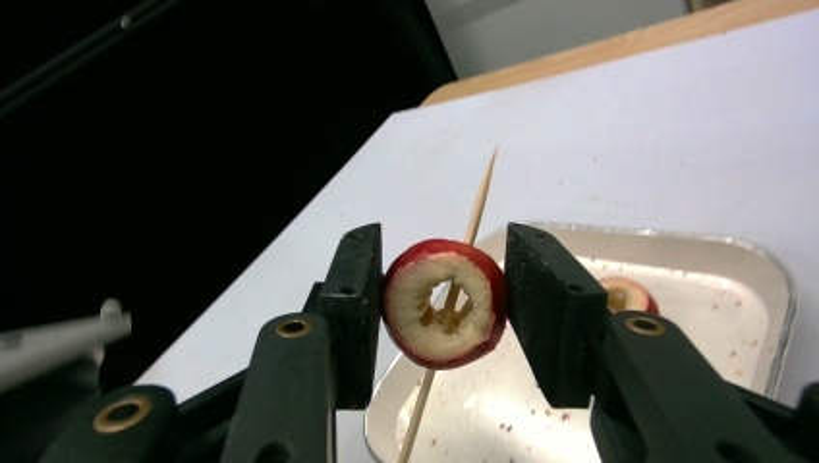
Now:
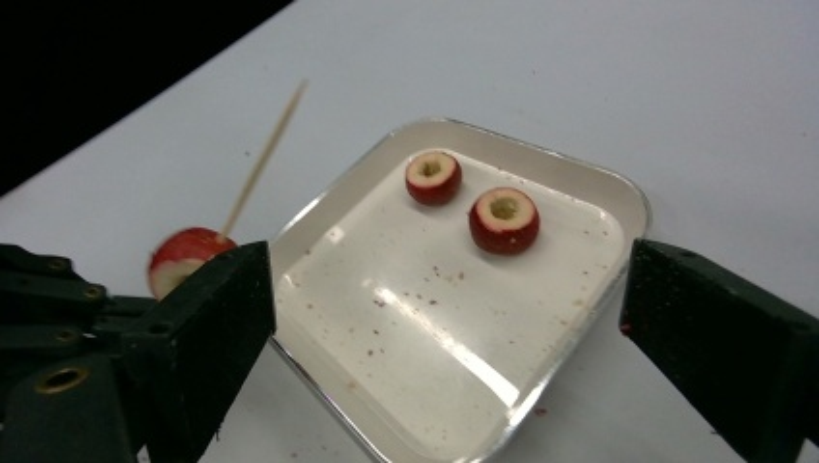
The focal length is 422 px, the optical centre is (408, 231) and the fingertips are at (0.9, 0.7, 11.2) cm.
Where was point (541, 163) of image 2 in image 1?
[636, 244]
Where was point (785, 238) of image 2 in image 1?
out of view
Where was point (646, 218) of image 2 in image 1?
[784, 280]
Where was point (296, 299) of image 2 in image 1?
[418, 437]
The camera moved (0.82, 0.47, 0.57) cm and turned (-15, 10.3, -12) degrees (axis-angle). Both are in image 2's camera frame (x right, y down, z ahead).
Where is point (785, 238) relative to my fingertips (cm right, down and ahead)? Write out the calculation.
Match in image 1: out of view, so can't triangulate
Depth by eye ≈ 16.3 cm
Right of the camera = (x - centre x) × depth / focal length = (785 - 408) × 16.3 / 422 = 14.6 cm
Down from the camera = (y - centre y) × depth / focal length = (238 - 231) × 16.3 / 422 = 0.3 cm
From the fingertips = (right, down, depth) - fingertips = (14.6, 0.3, 16.3) - (0.9, 0.7, 11.2) = (13.7, -0.4, 5.1) cm
Between the fingers? no
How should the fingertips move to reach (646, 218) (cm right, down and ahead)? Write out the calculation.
Match in image 1: (784, 280)
Lens distortion: small
With the camera's turn undone = (784, 280) rotated by (15, -10.3, 12) degrees = (657, 230)
Parallax in y = 230 - 218 = 12 px
Pixels from centre = 230 - 231 = -1 px
Depth = (focal length × move down - pixels from centre × move ahead) / parallax = (422 × 0.47 - (-1) × 0.57) / 12 = (198.34 - (-0.57)) / 12 = 198.91 / 12 = 16.6 cm
Right of the camera = (x - centre x) × depth / focal length = (646 - 408) × 16.6 / 422 = 9.4 cm
Down from the camera = (y - centre y) × depth / focal length = (218 - 231) × 16.6 / 422 = -0.5 cm
From the fingertips = (right, down, depth) - fingertips = (9.4, -0.5, 16.6) - (0.9, 0.7, 11.2) = (8.5, -1.2, 5.4) cm
Between the fingers? no
